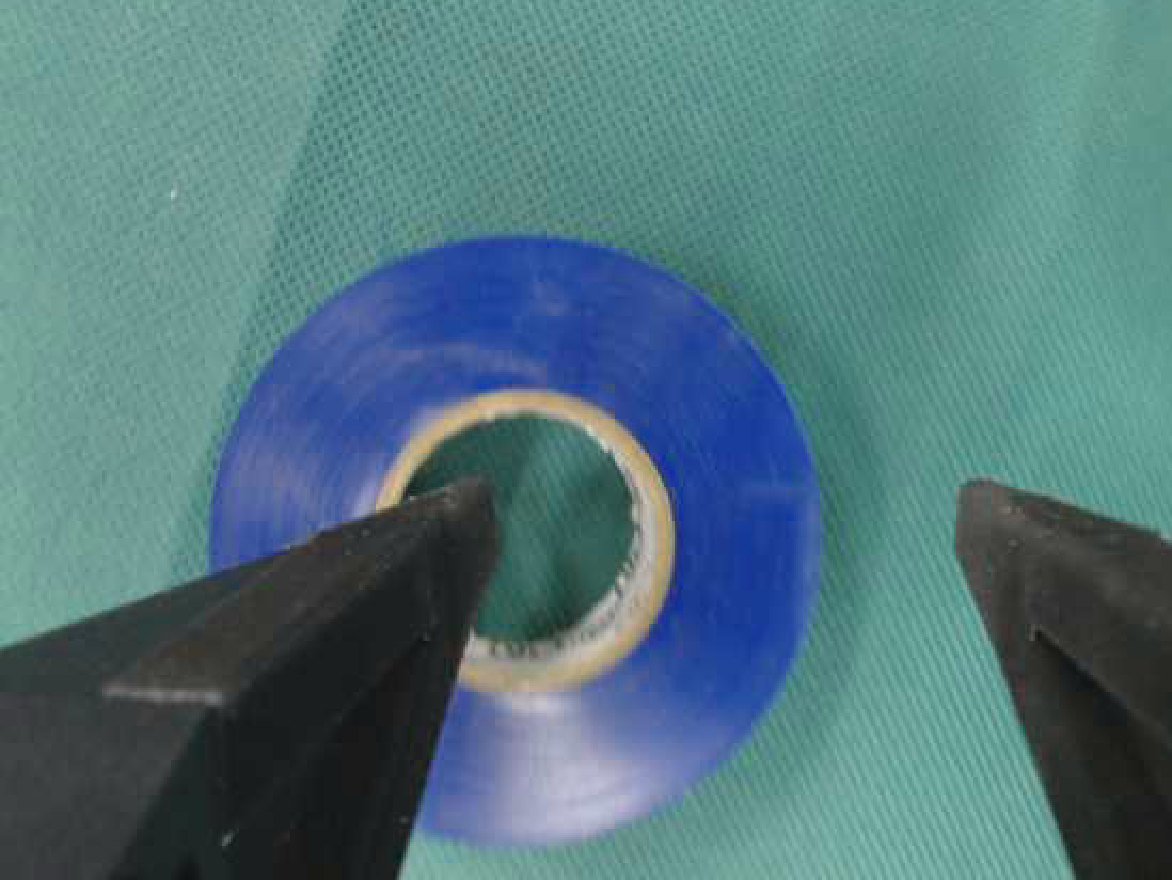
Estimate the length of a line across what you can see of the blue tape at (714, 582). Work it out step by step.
True size ≈ 7.7 cm
Edges: (343, 290), (726, 755)
Size in pixels = sqrt((726 - 343)^2 + (755 - 290)^2) = 602 px
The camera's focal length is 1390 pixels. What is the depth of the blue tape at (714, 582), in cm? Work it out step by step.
Depth = focal length * true size / size in pixels = 1390 * 7.7 / 602 = 17.8 cm
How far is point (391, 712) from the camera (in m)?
0.130
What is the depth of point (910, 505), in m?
0.201
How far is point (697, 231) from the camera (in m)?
0.194
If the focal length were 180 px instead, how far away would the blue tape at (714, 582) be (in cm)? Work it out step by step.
Depth = focal length * true size / size in pixels = 180 * 7.7 / 602 = 2.3 cm
